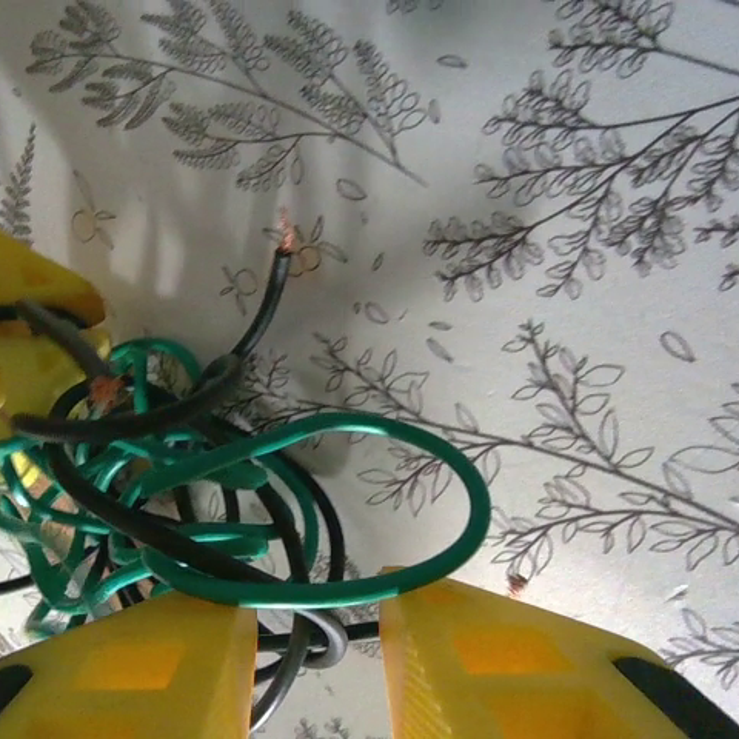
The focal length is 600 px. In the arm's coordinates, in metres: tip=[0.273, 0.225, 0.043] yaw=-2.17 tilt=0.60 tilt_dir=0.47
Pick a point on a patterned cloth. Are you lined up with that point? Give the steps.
Patterned cloth: at (538, 193)
Where the gripper would land, going straight down: (398, 523)
Offset right in the picture ≈ 0.024 m
Offset up in the picture ≈ 0.062 m
Picture right, in the arm's axes = (cos(yaw), sin(yaw)) = (cos(-2.17), sin(-2.17)) = (-0.564, -0.826)
Picture up, in the arm's axes = (-sin(yaw), cos(yaw)) = (0.826, -0.564)
Move = offset right × picture right + offset up × picture up = 0.024 × (-0.564, -0.826) + 0.062 × (0.826, -0.564) = (0.038, -0.055) m
Target = tip + move = (0.273, 0.225) + (0.038, -0.055) = (0.311, 0.170) m
Length of the move = √(0.038² + (-0.055)²) = 0.067 m
Lined up (within 0.02 m)? 0.067 ≥ 0.02, so no
